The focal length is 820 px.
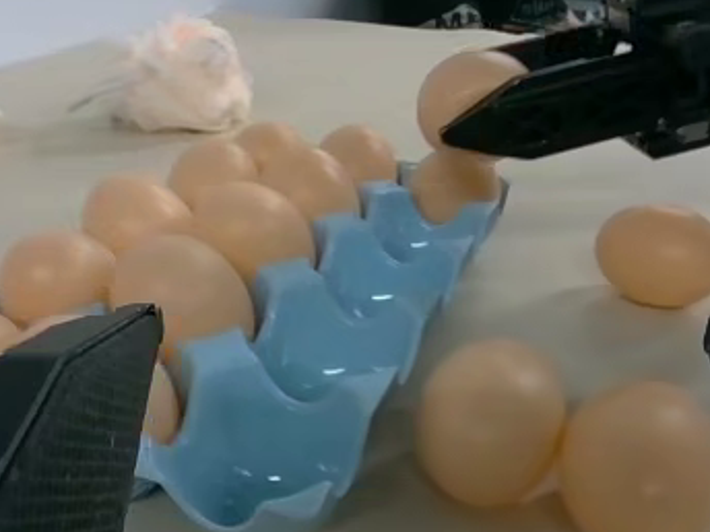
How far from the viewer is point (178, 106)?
21.93 inches

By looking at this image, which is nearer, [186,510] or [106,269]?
[186,510]

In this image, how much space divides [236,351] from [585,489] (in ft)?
0.318

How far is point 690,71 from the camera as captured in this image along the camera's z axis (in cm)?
25.9

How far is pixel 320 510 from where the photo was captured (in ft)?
0.558

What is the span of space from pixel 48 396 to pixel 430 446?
146 millimetres

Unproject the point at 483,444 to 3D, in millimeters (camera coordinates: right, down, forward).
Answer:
(31, 44, 197)

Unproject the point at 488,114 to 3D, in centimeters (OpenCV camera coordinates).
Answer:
(4.4, -5.0, 26.8)

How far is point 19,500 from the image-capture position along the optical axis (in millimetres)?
65

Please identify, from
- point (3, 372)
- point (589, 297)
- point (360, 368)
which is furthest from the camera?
point (589, 297)

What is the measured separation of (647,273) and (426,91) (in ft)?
0.358

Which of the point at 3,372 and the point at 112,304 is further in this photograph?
the point at 112,304

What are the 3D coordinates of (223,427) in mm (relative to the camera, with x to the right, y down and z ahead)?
(-34, 42, 209)

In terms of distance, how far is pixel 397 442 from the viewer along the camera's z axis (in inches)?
9.42

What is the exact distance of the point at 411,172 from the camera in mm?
367

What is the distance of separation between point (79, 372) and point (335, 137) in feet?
1.023

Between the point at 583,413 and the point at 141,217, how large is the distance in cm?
18.0

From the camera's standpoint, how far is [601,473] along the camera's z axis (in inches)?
7.28

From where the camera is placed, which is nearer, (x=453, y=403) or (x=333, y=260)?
(x=453, y=403)

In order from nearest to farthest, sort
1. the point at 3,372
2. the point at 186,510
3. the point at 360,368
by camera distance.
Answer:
the point at 3,372
the point at 186,510
the point at 360,368

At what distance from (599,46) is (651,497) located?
0.182 meters

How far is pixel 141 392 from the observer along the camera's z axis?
9.7 centimetres

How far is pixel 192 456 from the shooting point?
0.649 feet
